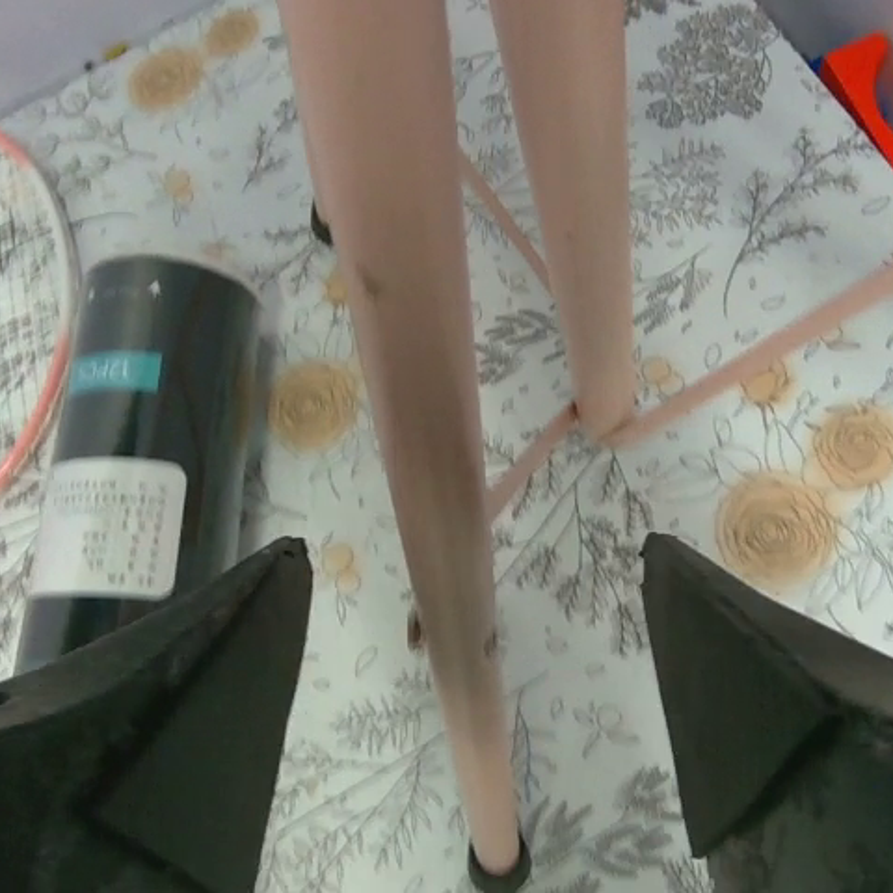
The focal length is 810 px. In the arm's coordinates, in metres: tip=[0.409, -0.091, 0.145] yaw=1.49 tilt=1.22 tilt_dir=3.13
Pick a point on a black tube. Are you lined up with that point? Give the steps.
Black tube: at (138, 525)
Where the gripper would land if lowered vertically: (560, 640)
Error right in the image ≈ -0.126 m
Error up in the image ≈ 0.032 m
Image right, in the arm's axes = (cos(yaw), sin(yaw)) = (cos(1.49), sin(1.49)) = (0.081, 0.997)
Image up, in the arm's axes = (-sin(yaw), cos(yaw)) = (-0.997, 0.081)
Move = error right × image right + error up × image up = -0.126 × (0.081, 0.997) + 0.032 × (-0.997, 0.081) = (-0.042, -0.123) m
New position = tip + move = (0.409, -0.091) + (-0.042, -0.123) = (0.367, -0.214) m
Length of the move = √((-0.042)² + (-0.123)²) = 0.130 m
Lined up (within 0.02 m)? 0.130 ≥ 0.02, so no
